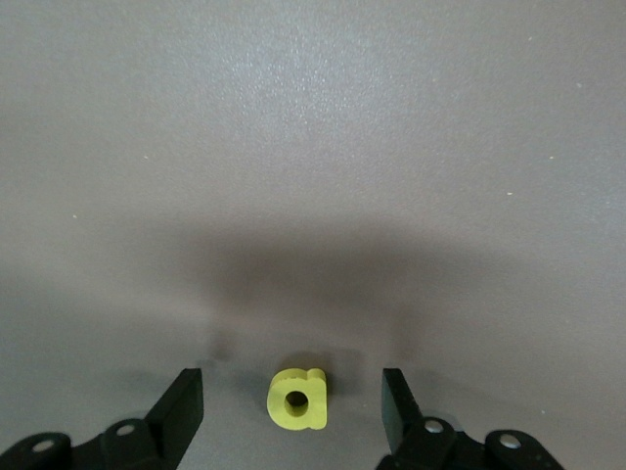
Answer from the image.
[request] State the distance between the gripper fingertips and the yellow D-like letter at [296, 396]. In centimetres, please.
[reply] The fingertips are 0.6 cm from the yellow D-like letter at [296, 396].
